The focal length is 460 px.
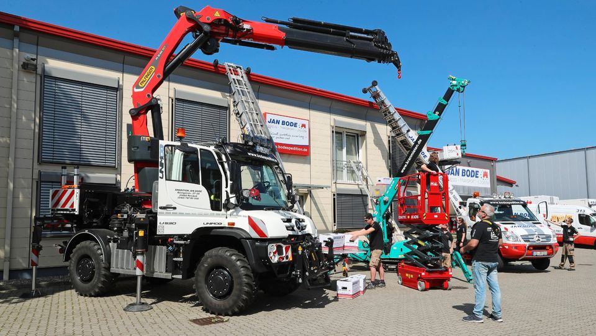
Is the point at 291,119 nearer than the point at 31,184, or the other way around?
the point at 31,184

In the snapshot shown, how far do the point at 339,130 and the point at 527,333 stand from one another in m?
12.8

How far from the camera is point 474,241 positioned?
720 cm

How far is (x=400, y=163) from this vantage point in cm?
2081

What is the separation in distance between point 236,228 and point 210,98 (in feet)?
26.1

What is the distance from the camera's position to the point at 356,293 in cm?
921

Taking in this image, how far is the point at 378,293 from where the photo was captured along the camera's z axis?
9.64 metres

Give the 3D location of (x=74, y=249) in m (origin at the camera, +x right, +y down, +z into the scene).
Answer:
(-4.61, 1.67, 9.42)

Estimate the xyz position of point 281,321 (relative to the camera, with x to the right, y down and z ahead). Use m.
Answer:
(-0.25, 2.37, 7.08)

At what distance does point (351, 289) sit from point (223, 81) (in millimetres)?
8753

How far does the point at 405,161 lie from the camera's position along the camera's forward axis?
14688 mm

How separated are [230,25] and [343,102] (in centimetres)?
920

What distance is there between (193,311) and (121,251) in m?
1.96

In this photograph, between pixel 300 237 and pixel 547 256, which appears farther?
pixel 547 256

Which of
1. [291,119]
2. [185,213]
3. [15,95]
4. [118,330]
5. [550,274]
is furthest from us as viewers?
[291,119]

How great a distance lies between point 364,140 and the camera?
19.2m

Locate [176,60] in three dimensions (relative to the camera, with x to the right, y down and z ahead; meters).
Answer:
(-2.68, -2.35, 10.05)

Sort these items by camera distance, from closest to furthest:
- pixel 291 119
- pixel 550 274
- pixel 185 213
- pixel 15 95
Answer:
1. pixel 185 213
2. pixel 15 95
3. pixel 550 274
4. pixel 291 119

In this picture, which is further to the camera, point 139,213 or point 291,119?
point 291,119

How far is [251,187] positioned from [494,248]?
162 inches

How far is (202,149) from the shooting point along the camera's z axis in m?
7.98

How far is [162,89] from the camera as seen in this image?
1351cm

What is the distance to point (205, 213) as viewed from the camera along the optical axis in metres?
7.76
